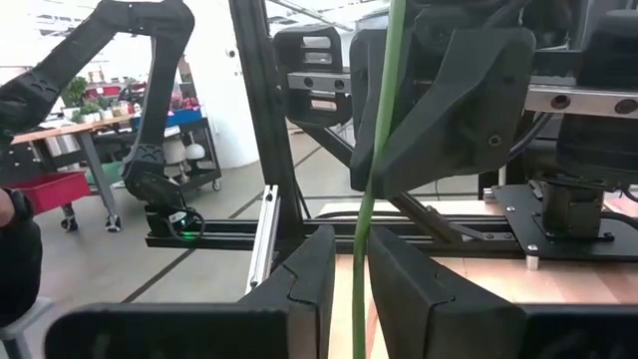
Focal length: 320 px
Q: Distance from camera to the point at (241, 52): does it exceed 910 mm? Answer yes or no.
A: No.
Q: Now find how far the point at (560, 282) is from the point at (230, 170). In mm, please.
A: 4189
Q: Please determine whether the point at (565, 238) is closer to the camera than the point at (607, 138). Answer yes or no.
A: No.
